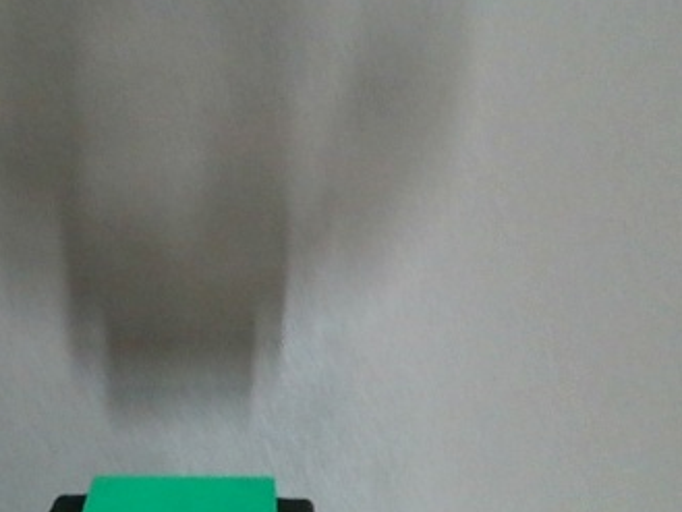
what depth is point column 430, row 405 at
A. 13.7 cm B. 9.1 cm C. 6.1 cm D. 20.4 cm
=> D.
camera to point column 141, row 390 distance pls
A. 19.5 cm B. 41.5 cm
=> A.
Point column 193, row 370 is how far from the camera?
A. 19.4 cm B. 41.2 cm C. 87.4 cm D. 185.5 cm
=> A.
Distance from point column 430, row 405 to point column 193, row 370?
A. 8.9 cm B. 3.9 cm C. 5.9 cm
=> C.
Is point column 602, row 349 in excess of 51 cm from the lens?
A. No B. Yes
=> A.
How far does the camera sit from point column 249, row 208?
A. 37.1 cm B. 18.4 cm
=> B.
